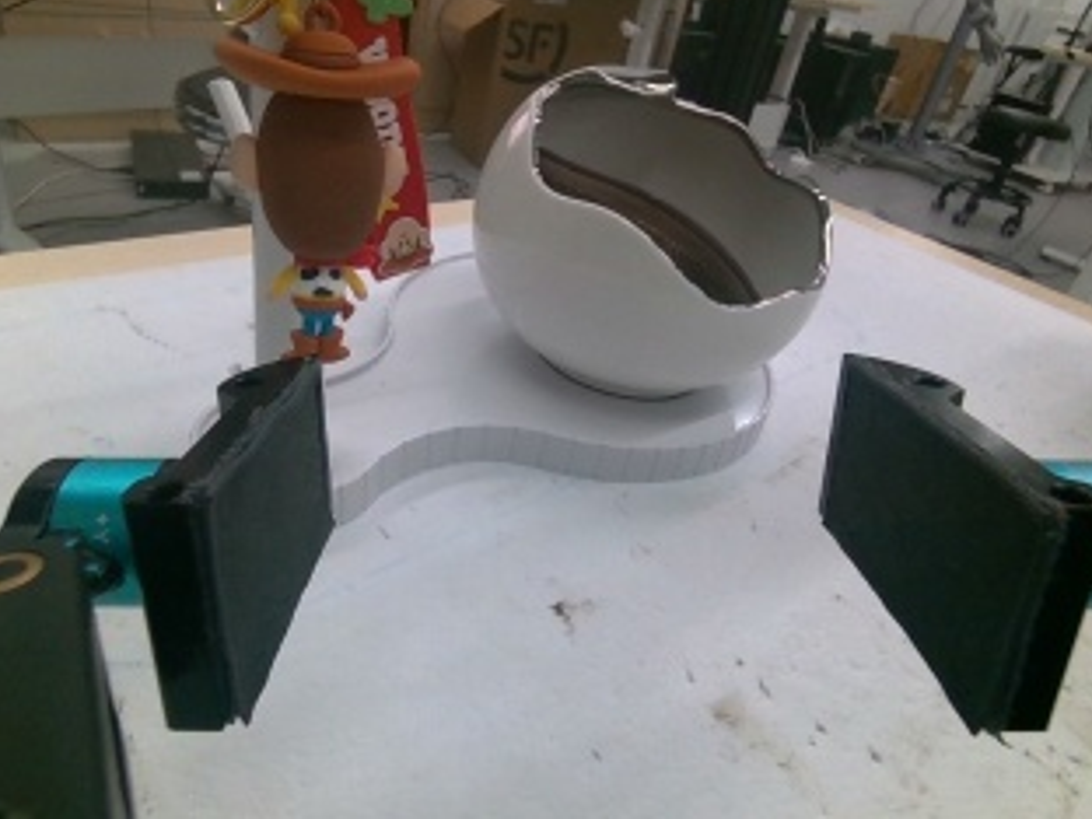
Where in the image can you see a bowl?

<652, 264>

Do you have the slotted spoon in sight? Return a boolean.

false

